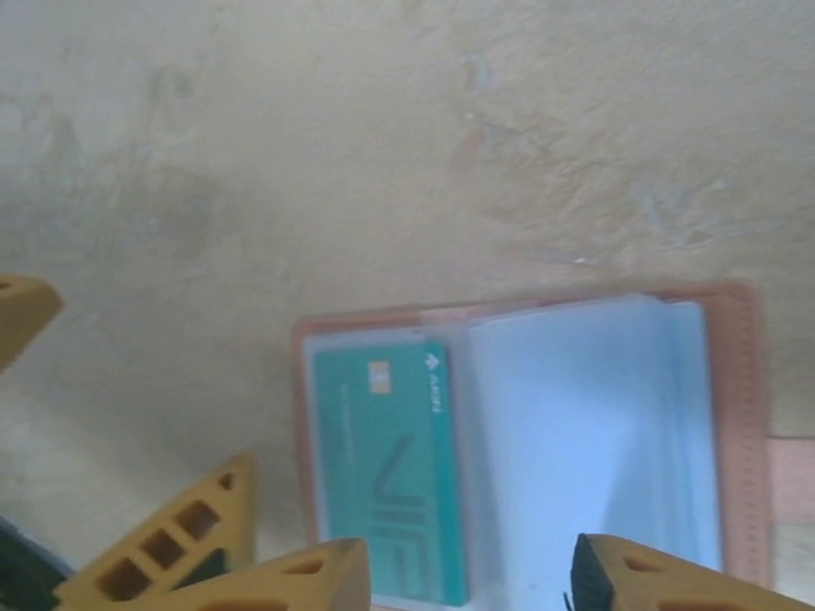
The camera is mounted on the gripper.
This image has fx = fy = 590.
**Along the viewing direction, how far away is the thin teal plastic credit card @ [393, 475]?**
In this image, the depth of the thin teal plastic credit card @ [393, 475] is roughly 195 millimetres.

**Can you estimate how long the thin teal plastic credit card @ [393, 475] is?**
Taking its longest dimension, the thin teal plastic credit card @ [393, 475] measures about 86 millimetres.

